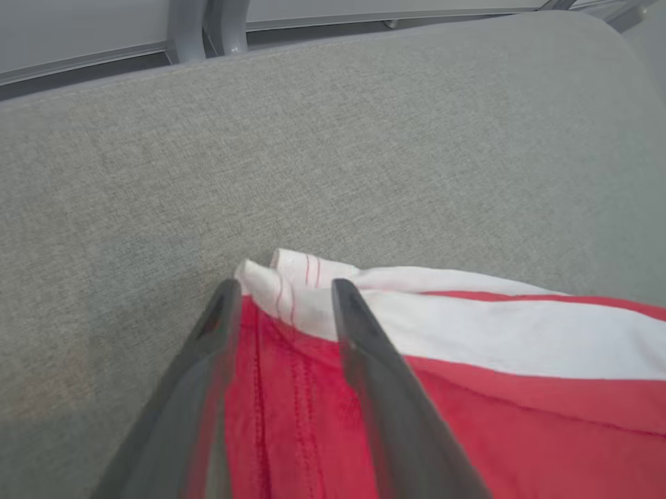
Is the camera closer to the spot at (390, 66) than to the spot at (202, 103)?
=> no
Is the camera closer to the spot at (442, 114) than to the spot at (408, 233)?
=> no
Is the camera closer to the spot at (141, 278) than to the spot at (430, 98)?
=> yes
